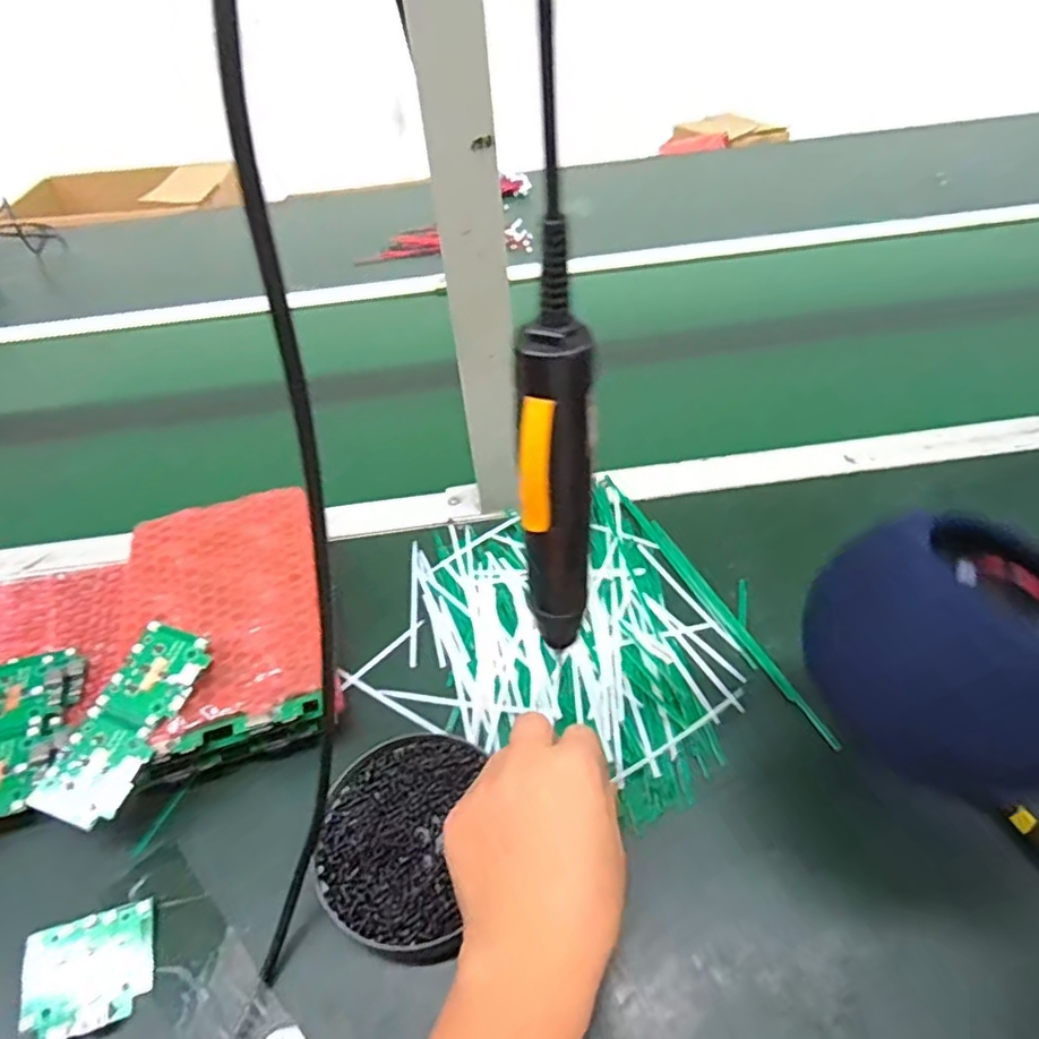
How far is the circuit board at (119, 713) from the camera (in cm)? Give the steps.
Opposite edges: (185, 631), (60, 821)
Actual size parallel to the image plane ≈ 13.7 cm
Size in the image = √((185 − 60)² + (821 − 631)²) = 227 px
Focal length ≈ 680 px
Distance from the camera = focal length × actual size / size in the image = 680 × 13.7 / 227 = 41.0 cm
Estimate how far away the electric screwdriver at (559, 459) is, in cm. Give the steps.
Opposite edges: (553, 218), (553, 650)
Actual size parallel to the image plane ≈ 18.2 cm
Size in the image = 650 − 218 = 432 px
Distance from the camera = focal length × actual size / size in the image = 680 × 18.2 / 432 = 28.6 cm
